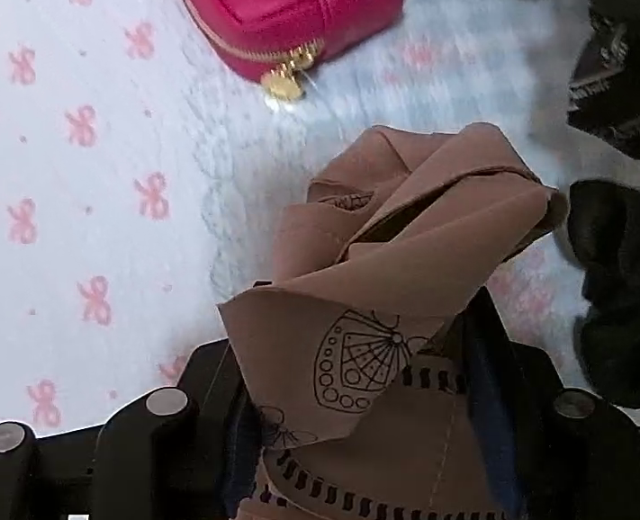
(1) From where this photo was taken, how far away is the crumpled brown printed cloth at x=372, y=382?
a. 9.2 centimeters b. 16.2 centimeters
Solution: a
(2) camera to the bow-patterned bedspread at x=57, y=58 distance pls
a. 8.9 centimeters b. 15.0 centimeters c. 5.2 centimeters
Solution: b
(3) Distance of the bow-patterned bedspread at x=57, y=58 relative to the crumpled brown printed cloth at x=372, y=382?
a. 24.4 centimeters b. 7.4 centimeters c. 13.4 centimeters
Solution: c
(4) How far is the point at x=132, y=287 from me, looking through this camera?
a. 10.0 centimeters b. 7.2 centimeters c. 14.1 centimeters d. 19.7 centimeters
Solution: c
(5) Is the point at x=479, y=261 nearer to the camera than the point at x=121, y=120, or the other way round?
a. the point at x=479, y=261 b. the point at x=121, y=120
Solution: a
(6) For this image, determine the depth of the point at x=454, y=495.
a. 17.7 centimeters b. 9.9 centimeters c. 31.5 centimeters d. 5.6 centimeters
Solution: b
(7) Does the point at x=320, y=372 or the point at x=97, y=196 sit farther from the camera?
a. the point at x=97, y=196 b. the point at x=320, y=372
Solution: a
